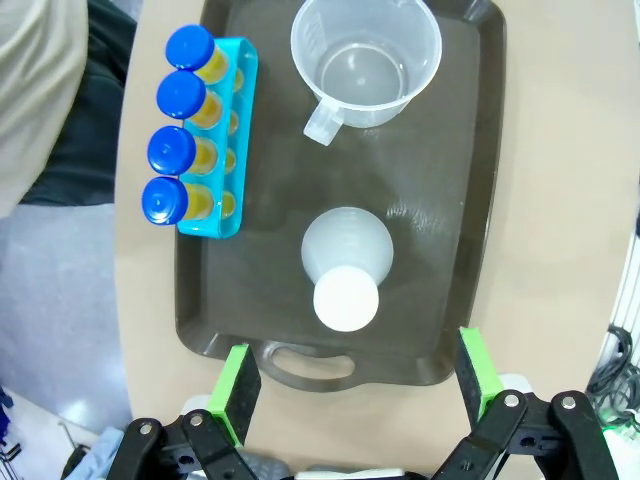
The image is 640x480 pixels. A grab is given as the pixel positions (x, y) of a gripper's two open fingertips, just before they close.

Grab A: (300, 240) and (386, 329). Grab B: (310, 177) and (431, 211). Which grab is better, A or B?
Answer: A

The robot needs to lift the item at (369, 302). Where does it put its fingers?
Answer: [[299, 266], [389, 261]]

